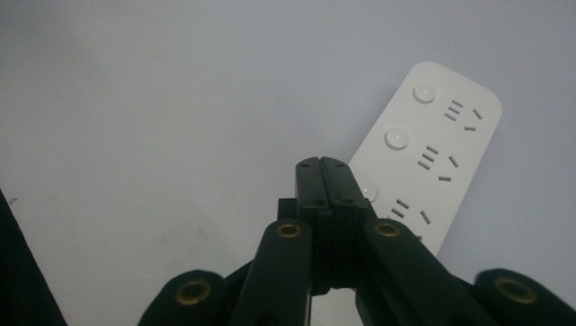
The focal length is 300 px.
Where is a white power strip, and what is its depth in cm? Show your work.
Location: (415, 162)
Edge pixels: (374, 126), (472, 177)
Apparent size = sqrt((472 - 374)**2 + (177 - 126)**2) = 110 px
Real size ~ 6.5 cm
Depth = focal length * real size / apparent size = 300 * 6.5 / 110 = 17.7 cm
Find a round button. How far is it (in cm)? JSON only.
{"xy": [424, 94], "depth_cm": 19.8}
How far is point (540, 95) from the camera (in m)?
0.243
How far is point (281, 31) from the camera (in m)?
0.260
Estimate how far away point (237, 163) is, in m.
0.209
